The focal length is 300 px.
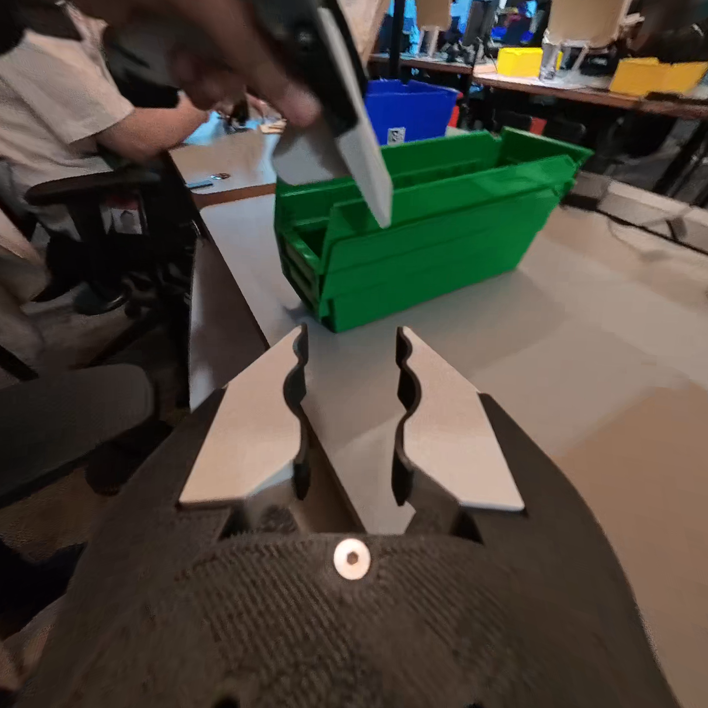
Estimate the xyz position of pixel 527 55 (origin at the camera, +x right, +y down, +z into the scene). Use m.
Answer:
(0.971, -1.667, 1.659)

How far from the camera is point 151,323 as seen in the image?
4.005ft

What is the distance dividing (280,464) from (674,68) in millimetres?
2095

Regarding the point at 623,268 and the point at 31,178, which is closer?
the point at 623,268

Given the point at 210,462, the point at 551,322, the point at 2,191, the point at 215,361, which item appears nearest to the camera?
the point at 210,462

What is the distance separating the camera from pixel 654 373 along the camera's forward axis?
0.27 meters

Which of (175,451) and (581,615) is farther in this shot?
(175,451)

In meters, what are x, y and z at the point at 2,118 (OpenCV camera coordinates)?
(-0.675, -0.451, 0.570)

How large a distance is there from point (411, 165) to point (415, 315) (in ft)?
0.51

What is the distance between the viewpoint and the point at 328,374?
26.4 centimetres

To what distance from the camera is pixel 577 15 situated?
1.37 meters

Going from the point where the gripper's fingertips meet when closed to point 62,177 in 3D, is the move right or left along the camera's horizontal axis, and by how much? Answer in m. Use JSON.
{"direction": "left", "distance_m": 0.643}

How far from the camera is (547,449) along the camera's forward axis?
0.22 m

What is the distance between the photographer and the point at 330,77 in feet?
0.41

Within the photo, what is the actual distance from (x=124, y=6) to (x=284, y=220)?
0.15m

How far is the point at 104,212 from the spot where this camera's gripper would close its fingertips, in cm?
88.5

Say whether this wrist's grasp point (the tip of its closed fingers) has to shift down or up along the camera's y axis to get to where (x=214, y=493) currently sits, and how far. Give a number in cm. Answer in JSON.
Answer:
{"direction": "down", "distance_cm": 4.4}

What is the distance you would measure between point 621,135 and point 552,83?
49.5 cm

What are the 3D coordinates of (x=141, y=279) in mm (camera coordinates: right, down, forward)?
(-648, -228, 905)

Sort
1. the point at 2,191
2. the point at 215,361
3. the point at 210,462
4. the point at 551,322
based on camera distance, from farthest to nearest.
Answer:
the point at 2,191
the point at 215,361
the point at 551,322
the point at 210,462

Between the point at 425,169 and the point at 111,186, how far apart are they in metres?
0.67

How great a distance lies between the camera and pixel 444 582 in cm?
4.7

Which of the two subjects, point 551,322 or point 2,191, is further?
point 2,191

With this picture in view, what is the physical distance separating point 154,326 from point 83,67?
877 mm

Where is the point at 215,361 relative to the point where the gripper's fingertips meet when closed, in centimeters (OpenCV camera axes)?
(-17.4, 2.4, 22.1)

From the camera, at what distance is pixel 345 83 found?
13.1cm

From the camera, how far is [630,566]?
0.17 meters
